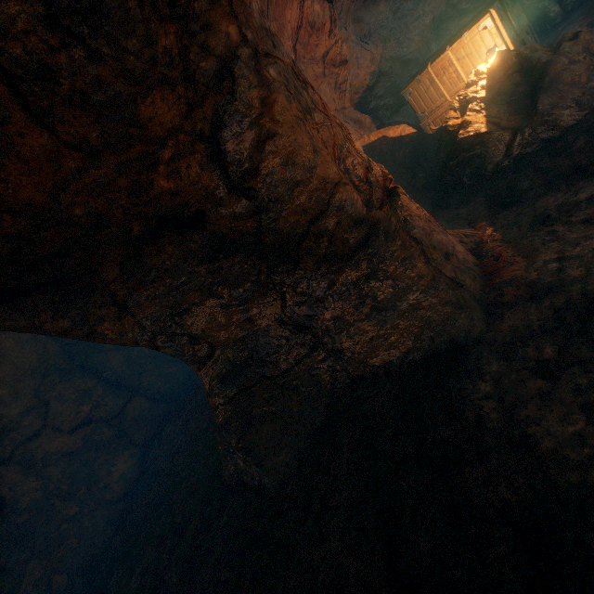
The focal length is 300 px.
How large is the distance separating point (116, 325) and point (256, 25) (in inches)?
132

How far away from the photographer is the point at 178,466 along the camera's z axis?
230 inches

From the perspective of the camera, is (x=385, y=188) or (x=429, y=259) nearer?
(x=429, y=259)

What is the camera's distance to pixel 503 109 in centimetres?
496

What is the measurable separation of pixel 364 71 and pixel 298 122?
7.85 m

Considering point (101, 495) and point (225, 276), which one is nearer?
point (225, 276)

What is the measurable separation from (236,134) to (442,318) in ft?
8.31

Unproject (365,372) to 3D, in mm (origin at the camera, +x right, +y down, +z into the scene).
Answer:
(778, 863, 3389)

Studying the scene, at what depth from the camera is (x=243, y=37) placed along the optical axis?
2.28m

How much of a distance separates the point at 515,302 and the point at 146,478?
7900 mm

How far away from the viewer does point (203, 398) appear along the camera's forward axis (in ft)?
23.5

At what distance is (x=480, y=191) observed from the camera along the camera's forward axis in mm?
4988

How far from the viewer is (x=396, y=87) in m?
8.91

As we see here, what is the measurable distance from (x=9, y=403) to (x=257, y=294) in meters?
7.13

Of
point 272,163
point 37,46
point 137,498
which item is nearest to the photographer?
point 37,46

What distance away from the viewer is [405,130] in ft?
23.0

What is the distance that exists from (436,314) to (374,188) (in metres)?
1.51

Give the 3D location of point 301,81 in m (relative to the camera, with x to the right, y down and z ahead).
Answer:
(0.04, -2.06, 2.84)

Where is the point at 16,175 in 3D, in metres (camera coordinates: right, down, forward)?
(-1.87, -0.81, 1.98)

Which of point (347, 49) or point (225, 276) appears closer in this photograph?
point (225, 276)

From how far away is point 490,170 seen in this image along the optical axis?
16.4ft

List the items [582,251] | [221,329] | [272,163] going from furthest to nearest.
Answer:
[221,329]
[582,251]
[272,163]

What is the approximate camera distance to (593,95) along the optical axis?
4.35 metres
